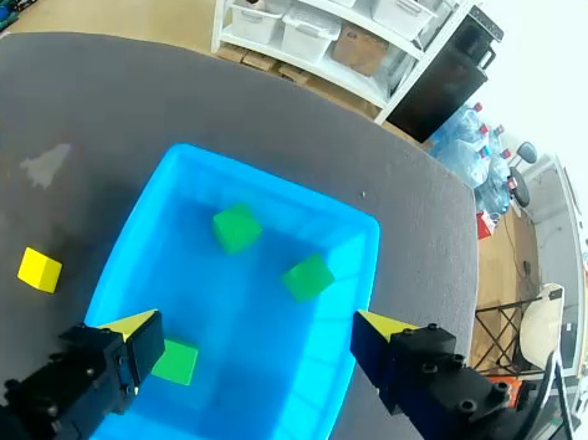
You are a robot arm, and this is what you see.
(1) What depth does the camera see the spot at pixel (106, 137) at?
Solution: 0.229 metres
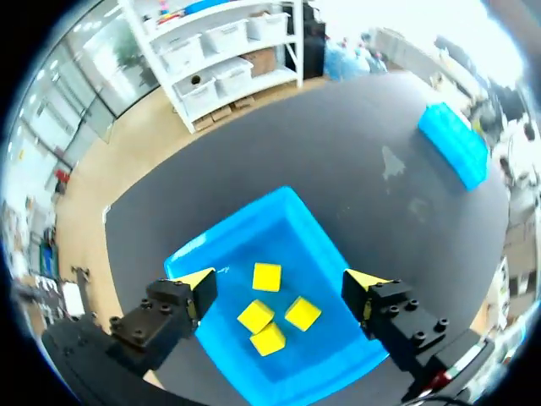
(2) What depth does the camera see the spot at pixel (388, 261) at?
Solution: 0.217 metres
